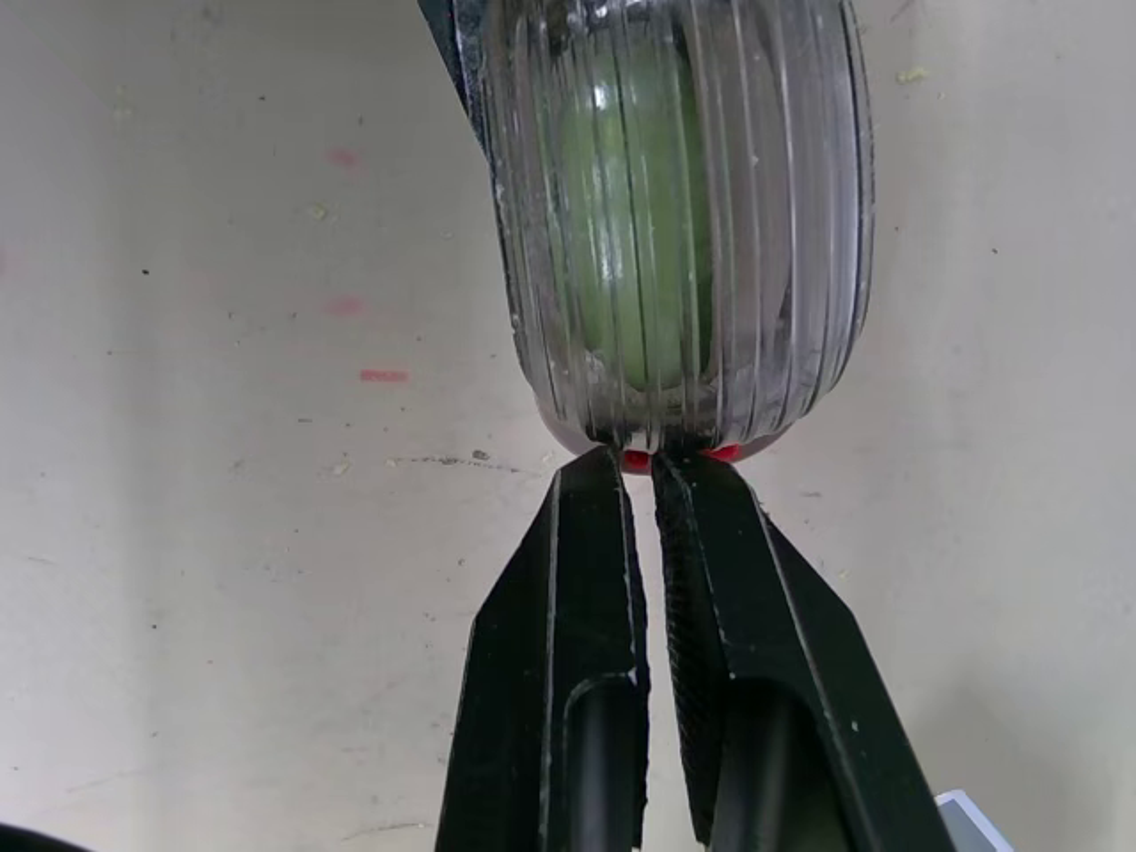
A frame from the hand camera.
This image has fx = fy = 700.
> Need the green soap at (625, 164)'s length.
Probably 3.8 cm.
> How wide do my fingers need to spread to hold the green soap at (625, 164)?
Looks like 1.7 cm.
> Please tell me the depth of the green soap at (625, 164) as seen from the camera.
The camera is 7.6 cm from the green soap at (625, 164).
